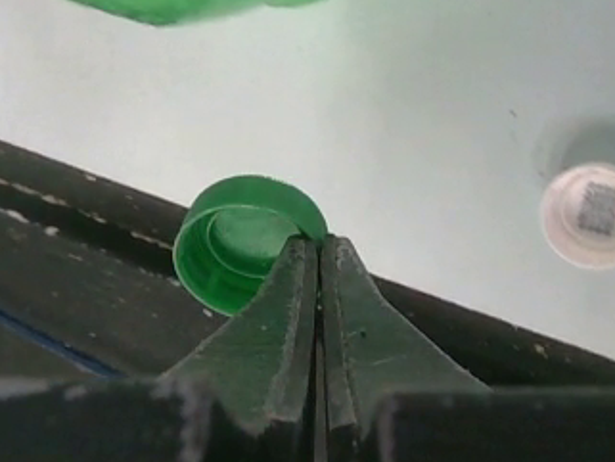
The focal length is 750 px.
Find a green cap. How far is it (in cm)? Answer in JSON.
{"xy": [248, 240], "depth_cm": 15.2}
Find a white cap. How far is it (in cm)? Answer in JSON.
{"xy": [596, 215], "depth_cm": 22.5}
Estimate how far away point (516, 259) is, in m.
0.243
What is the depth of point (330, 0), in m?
0.259
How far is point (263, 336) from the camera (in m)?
0.093
